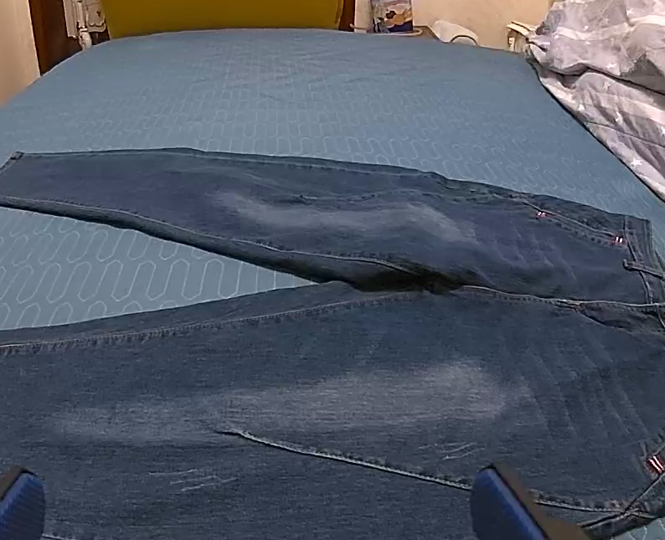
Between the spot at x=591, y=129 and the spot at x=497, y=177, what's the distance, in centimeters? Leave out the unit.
46.5
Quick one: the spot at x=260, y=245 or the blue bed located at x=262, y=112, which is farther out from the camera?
blue bed located at x=262, y=112
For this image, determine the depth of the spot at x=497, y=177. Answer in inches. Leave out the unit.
30.0
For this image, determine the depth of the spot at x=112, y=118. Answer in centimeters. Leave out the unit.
90.2
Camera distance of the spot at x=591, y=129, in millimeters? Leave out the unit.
1033
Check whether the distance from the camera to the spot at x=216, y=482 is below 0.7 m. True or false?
True.
